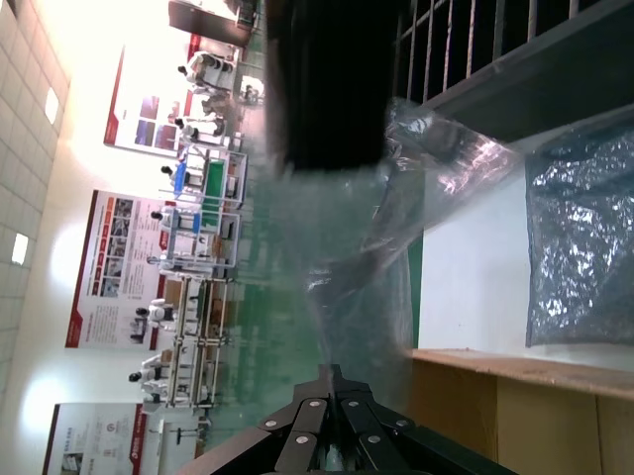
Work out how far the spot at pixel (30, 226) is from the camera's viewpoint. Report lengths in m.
approximately 5.67 meters

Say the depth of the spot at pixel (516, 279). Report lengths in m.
approximately 0.47 meters

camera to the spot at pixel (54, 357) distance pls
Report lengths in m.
approximately 5.88 meters

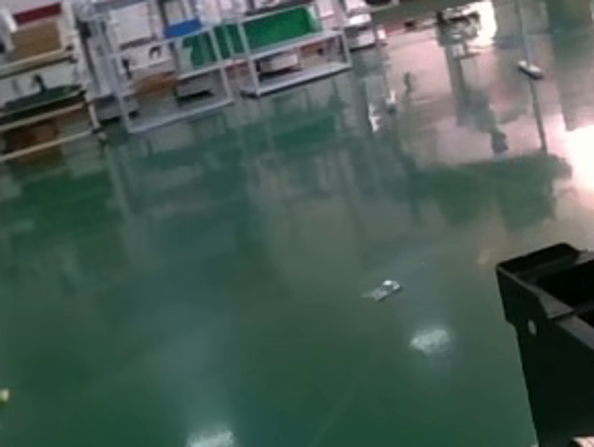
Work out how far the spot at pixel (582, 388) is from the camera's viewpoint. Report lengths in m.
approximately 0.52 meters

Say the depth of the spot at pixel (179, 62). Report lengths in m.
approximately 6.00 meters

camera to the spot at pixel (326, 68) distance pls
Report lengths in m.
approximately 6.20 meters

